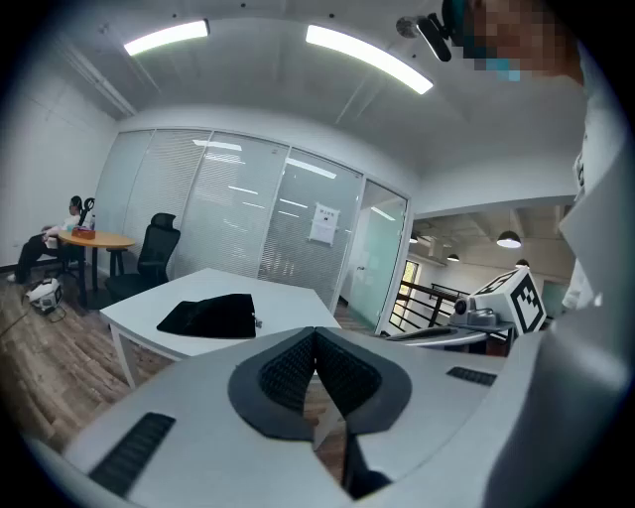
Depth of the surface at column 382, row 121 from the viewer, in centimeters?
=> ~175.1 cm
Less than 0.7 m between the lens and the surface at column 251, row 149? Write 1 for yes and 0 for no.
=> 0
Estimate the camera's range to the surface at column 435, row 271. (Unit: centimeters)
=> ~304.4 cm
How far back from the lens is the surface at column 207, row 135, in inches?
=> ~53.7 in
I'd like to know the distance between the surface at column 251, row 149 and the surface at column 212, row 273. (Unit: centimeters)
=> ~150.9 cm
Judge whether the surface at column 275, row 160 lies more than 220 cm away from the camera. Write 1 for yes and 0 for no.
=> 0
